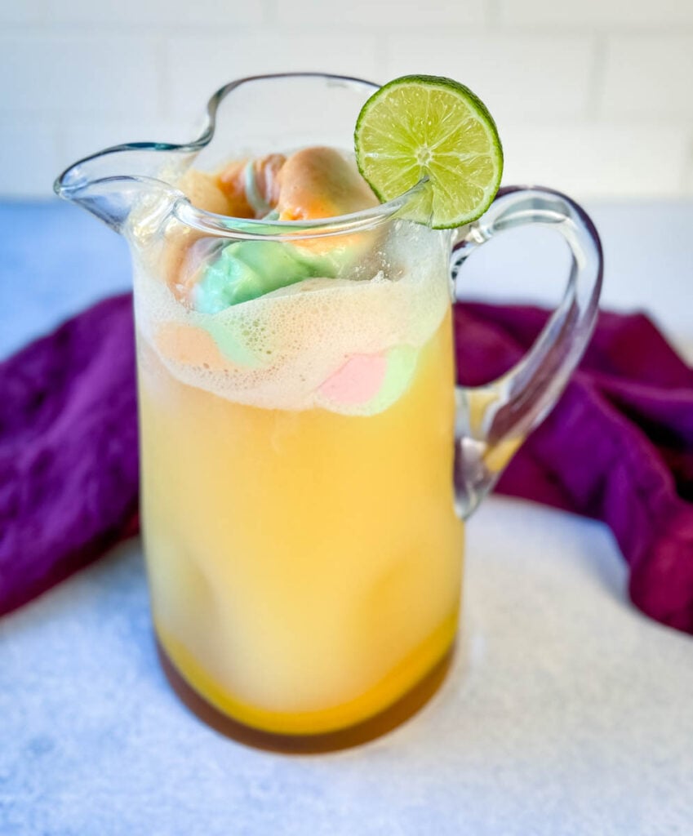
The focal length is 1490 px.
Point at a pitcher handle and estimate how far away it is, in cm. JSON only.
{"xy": [548, 354], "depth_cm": 57.0}
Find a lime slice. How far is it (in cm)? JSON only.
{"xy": [430, 147], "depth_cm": 48.4}
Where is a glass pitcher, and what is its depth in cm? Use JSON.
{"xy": [312, 424], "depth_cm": 48.7}
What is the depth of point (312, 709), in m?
0.539
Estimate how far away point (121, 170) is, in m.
0.498
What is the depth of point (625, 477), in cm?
64.2
